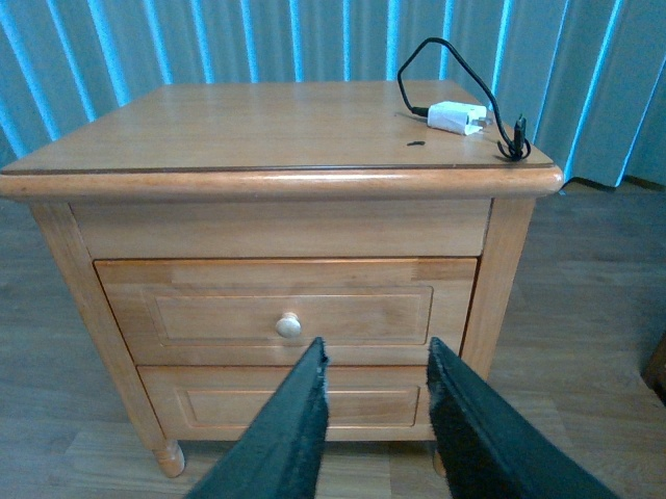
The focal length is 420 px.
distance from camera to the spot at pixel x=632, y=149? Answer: Approximately 157cm.
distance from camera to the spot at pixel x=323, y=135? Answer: Approximately 42cm.
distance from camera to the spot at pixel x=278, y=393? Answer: Approximately 8cm.
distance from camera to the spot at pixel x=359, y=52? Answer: Approximately 132cm.
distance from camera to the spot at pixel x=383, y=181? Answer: Approximately 34cm.
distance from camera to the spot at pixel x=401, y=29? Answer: Approximately 130cm.
